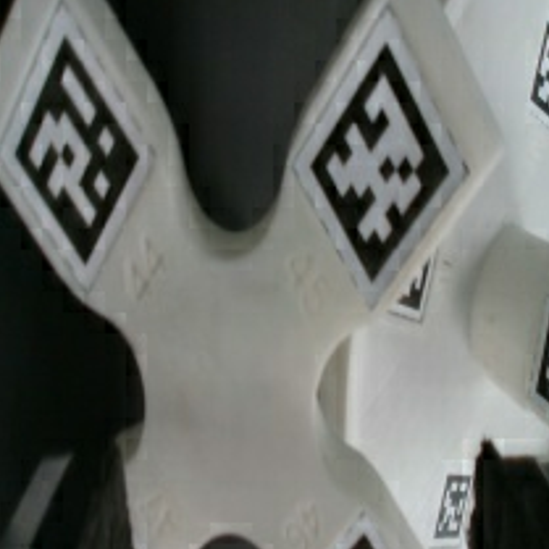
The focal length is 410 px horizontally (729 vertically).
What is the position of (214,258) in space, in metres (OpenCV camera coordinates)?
(-0.013, -0.002, 0.092)

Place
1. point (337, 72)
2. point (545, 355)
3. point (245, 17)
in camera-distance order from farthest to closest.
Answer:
point (545, 355)
point (245, 17)
point (337, 72)

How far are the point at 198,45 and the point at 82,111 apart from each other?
0.133 feet

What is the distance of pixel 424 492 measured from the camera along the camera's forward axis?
197 mm

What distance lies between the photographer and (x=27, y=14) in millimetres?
85

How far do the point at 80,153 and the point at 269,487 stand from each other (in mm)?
61

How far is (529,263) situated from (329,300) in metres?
0.13

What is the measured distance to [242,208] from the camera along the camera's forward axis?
13.4cm

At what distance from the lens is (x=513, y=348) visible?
0.573ft

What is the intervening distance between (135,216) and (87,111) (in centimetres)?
1.5

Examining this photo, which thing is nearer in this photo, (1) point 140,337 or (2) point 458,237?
(1) point 140,337

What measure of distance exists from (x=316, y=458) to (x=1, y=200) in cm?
8.5

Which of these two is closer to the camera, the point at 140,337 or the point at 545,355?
the point at 140,337

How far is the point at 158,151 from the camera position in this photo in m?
0.09

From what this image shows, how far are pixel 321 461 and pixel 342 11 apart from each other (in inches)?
3.37

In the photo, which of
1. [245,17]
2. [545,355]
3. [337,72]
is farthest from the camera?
[545,355]

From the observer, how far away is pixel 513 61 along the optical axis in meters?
0.17

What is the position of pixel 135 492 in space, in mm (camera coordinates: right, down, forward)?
(-35, 31, 105)

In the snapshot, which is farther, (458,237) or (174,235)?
(458,237)

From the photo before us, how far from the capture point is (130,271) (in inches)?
3.69

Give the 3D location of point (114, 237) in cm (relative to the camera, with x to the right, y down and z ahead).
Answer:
(-3.6, -0.5, 9.3)

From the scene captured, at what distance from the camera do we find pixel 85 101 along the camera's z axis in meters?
0.09

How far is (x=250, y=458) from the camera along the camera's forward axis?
3.94 inches
